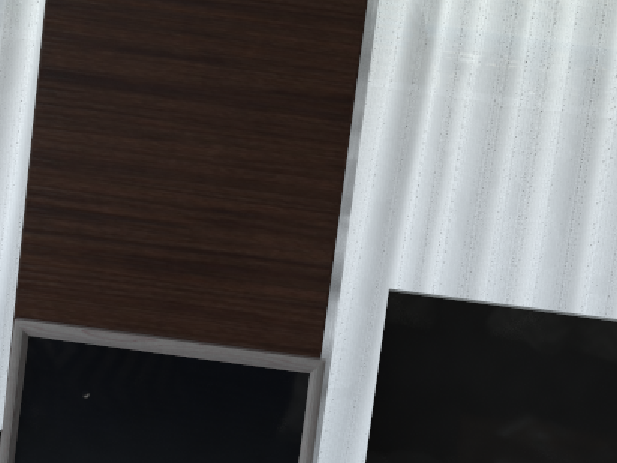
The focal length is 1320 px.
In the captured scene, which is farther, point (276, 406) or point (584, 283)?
point (584, 283)

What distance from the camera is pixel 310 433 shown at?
84.9 inches

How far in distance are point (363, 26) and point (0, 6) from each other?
1.78 metres

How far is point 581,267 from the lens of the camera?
363 cm

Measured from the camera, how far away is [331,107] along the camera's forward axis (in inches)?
81.4

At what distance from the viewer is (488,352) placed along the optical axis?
2.28 meters

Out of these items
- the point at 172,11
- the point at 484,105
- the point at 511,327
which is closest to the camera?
the point at 172,11

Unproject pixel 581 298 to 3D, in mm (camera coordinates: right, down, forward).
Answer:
(761, 188, 3667)

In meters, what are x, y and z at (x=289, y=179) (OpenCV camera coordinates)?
(-0.03, -0.08, 2.10)

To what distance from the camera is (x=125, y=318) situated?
2164 millimetres

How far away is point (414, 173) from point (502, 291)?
407mm

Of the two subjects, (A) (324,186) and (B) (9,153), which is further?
(B) (9,153)

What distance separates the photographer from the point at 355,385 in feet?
12.1

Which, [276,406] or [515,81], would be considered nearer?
[276,406]

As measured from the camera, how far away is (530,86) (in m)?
3.53

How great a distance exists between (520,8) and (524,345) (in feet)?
4.68

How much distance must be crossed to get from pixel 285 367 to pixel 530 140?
63.1 inches

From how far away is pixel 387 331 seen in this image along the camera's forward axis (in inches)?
90.2

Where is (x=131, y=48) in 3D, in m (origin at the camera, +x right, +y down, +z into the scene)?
(-0.28, -0.29, 2.07)

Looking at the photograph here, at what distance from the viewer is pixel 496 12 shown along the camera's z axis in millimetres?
3499

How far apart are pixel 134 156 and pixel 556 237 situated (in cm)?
178

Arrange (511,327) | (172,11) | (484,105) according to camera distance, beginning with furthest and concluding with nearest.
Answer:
(484,105) → (511,327) → (172,11)

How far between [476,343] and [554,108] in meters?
1.44
